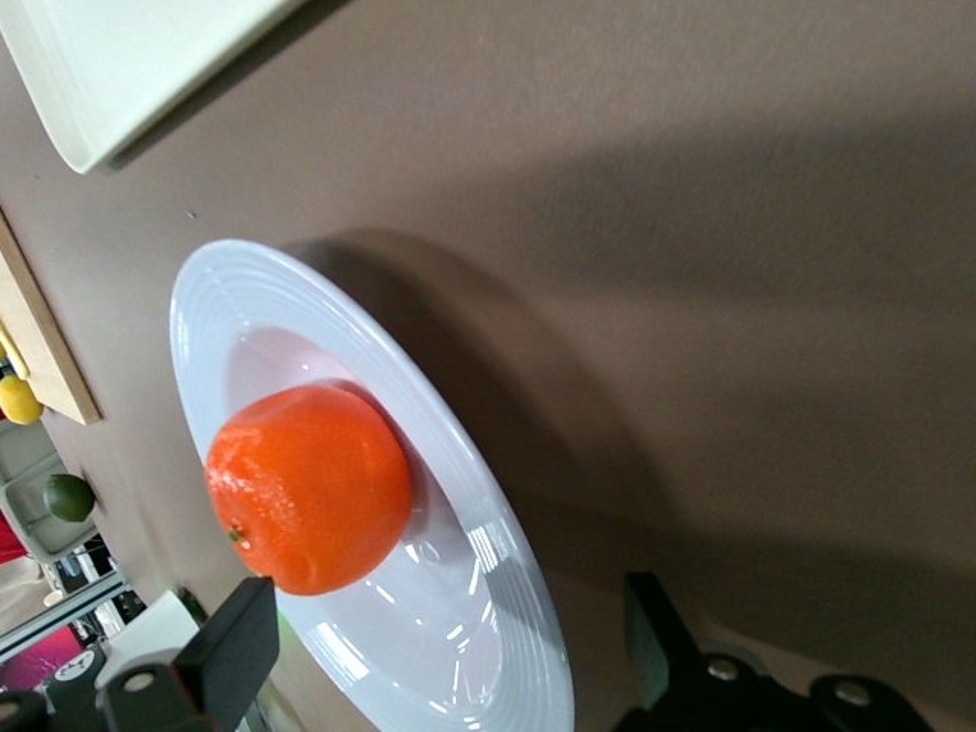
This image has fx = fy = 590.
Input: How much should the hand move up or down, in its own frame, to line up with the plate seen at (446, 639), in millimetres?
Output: Move the gripper 50 mm down.
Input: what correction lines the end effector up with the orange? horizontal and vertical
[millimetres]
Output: Shift 44 mm left and 22 mm up.
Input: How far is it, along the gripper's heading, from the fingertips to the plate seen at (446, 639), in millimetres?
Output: That'd be 55 mm.
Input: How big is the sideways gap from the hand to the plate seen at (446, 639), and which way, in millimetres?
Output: 6 mm left or so.
